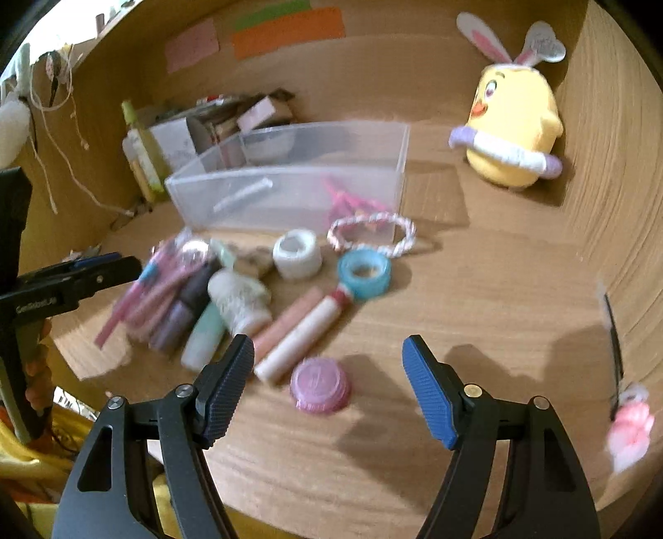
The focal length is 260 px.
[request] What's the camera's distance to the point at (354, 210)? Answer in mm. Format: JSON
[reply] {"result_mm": 209}
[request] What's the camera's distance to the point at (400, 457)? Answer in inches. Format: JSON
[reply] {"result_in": 4.2}
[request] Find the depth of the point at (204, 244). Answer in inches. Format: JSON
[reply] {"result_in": 8.8}
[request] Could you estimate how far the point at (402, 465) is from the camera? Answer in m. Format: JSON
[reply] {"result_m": 0.102}
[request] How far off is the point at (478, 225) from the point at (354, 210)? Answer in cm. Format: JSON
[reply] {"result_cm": 13.3}
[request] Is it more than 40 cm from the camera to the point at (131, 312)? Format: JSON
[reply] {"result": false}
